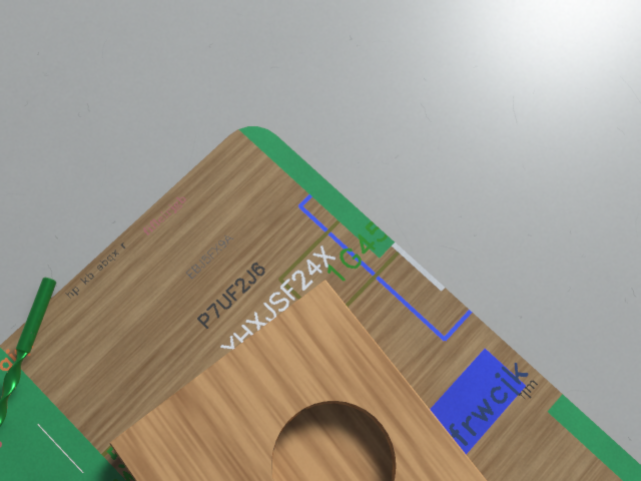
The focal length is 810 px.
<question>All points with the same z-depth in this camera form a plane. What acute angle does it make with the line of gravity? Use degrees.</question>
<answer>73°.</answer>
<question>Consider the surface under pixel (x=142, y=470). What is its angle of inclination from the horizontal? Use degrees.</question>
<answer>0°.</answer>
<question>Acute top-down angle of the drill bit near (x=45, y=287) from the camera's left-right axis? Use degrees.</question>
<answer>75°.</answer>
